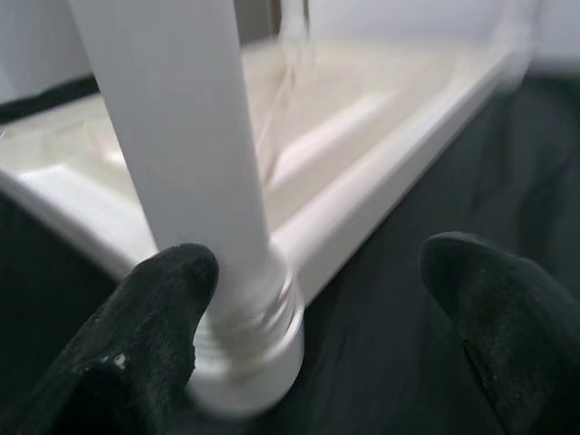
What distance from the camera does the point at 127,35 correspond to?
0.074 metres

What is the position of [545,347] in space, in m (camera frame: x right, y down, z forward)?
(0.042, 0.022, 0.060)

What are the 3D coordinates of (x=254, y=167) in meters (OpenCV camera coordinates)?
(-0.009, -0.011, 0.087)

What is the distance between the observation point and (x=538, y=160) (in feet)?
0.893

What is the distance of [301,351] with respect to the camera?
0.138 metres

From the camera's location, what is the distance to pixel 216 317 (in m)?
0.107

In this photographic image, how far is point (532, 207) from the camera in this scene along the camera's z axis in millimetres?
224

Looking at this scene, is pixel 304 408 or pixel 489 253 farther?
pixel 304 408

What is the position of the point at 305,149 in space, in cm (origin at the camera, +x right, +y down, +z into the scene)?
(1.2, -5.2, 30.3)

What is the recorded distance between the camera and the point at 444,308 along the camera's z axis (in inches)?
3.55

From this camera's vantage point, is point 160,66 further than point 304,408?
No

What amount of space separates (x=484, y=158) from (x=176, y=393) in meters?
0.277

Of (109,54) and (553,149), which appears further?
(553,149)

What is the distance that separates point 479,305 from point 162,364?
63 mm

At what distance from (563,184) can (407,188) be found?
0.106 m

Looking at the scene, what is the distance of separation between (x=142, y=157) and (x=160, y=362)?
48 mm

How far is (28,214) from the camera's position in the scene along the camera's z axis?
24.8 cm

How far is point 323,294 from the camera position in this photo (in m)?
0.170

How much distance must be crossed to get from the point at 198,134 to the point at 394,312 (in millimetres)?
116

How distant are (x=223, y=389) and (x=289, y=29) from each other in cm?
52.9

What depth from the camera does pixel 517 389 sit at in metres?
0.064

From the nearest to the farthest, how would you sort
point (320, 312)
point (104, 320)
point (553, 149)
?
point (104, 320) → point (320, 312) → point (553, 149)

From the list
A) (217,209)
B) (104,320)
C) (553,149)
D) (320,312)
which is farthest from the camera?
(553,149)
